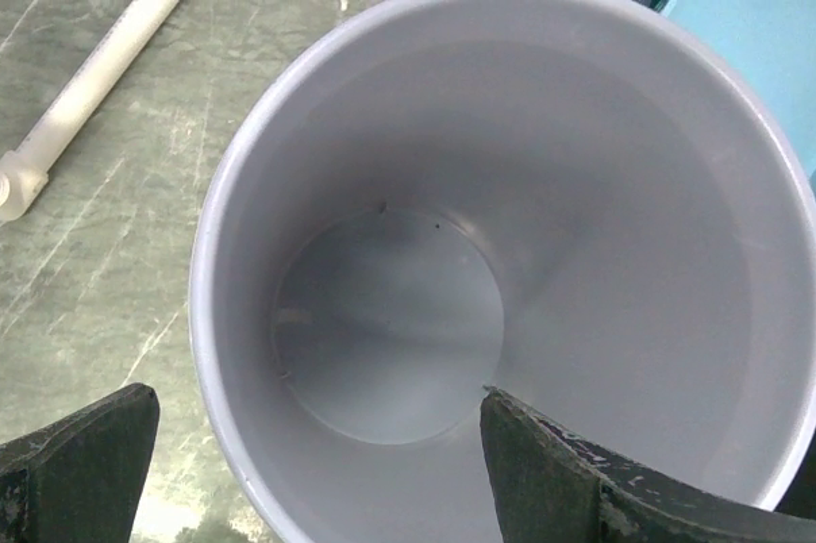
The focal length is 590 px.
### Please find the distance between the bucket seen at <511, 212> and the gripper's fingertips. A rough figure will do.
approximately 12 inches

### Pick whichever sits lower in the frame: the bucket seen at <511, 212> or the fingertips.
the fingertips

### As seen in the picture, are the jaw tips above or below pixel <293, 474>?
above

